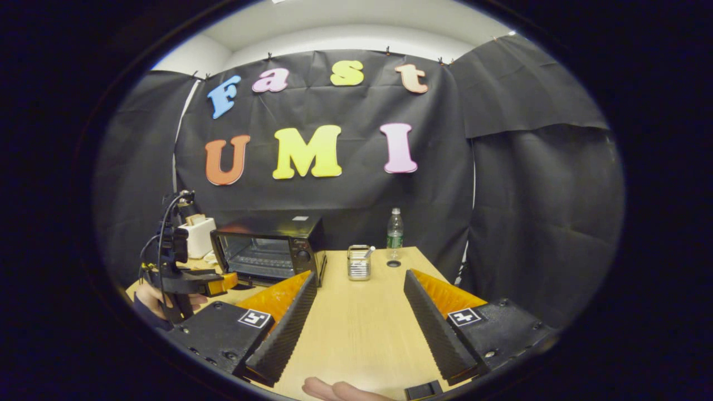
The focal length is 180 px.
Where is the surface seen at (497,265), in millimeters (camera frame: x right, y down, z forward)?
(670, 332, 608)

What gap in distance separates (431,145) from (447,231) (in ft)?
1.724

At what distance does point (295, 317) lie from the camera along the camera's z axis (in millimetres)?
83

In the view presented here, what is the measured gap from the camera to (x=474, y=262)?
784 millimetres

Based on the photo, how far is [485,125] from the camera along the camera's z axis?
2.129ft

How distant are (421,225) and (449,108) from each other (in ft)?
2.605

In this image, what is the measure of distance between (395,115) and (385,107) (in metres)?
0.076

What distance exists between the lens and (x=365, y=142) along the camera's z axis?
82.7cm

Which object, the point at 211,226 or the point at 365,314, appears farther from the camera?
the point at 211,226

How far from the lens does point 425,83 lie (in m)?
0.801

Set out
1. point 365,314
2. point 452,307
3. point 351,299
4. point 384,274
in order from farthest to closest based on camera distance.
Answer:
point 384,274, point 351,299, point 365,314, point 452,307

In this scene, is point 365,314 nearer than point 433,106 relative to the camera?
Yes

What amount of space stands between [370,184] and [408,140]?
33.0 cm

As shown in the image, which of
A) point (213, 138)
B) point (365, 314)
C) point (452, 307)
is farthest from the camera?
point (213, 138)

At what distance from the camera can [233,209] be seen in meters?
0.771

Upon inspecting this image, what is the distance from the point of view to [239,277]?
0.434 m

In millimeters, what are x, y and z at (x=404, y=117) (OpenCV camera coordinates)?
(250, -526, 821)

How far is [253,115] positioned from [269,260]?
0.864m

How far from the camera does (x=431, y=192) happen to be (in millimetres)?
848

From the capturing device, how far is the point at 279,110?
77.8cm

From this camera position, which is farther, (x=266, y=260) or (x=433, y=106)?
(x=433, y=106)

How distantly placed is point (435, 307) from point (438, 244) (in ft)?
2.956

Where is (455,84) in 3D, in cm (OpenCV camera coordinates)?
(64.5, -89.2, 77.5)
